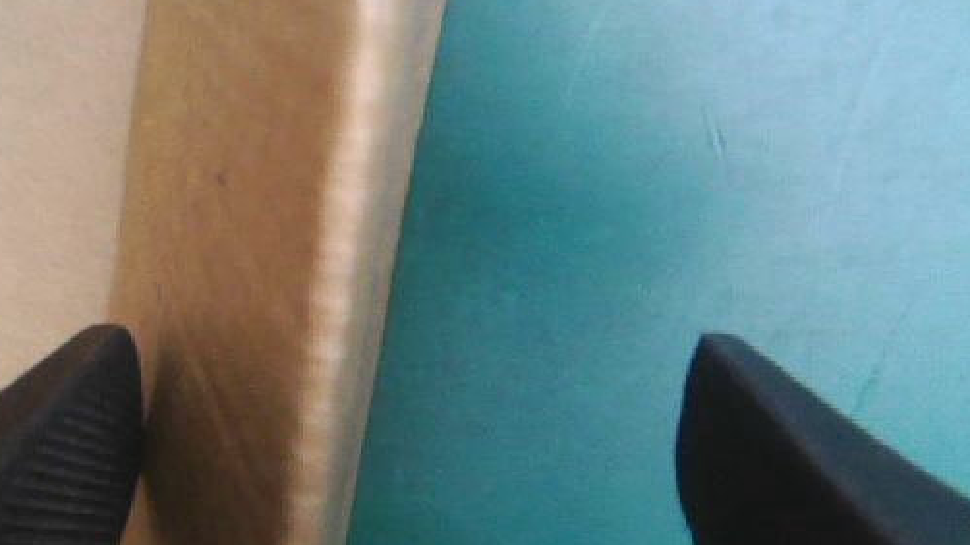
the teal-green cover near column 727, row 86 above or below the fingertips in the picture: above
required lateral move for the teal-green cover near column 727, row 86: right
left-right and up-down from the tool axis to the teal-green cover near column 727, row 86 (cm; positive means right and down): [5.6, -2.3]
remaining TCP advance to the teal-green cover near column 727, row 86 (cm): 5.9
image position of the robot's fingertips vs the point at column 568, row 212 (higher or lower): lower
